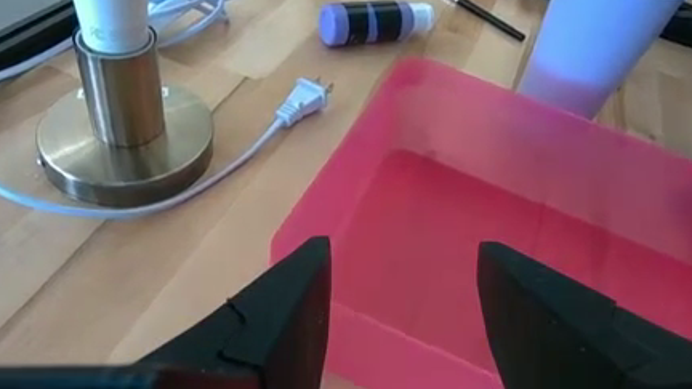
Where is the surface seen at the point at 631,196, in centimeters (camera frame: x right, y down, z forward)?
(17.9, 0.1, 31.9)

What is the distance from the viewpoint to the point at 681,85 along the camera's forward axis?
19.15 inches

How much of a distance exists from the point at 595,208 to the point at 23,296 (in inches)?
12.90

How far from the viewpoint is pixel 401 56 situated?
1.444 ft

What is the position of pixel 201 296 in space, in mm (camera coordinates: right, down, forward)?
(-72, 51, 263)

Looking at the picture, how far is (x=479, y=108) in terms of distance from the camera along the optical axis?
0.320 m

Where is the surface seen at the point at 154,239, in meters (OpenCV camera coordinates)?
(-0.102, 0.024, 0.281)

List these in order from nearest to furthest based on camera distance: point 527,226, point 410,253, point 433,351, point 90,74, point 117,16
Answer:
point 433,351 → point 117,16 → point 90,74 → point 410,253 → point 527,226

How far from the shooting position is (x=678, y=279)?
31.8 cm

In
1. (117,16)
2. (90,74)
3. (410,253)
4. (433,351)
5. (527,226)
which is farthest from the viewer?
(527,226)

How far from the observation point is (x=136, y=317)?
9.87 inches

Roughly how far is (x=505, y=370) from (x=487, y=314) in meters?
0.012

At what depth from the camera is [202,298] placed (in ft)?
0.860

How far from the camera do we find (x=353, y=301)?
27.4cm

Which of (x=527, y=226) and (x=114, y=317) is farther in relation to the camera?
(x=527, y=226)

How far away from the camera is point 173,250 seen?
27.8 centimetres

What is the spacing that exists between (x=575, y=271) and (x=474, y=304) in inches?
2.94

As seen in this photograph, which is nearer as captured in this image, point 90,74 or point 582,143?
point 90,74

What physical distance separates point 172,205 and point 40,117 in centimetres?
11.3

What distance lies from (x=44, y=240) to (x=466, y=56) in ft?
1.167

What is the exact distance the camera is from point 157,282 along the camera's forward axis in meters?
0.264

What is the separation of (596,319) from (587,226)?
11.58 inches

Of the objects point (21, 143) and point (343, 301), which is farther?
point (21, 143)
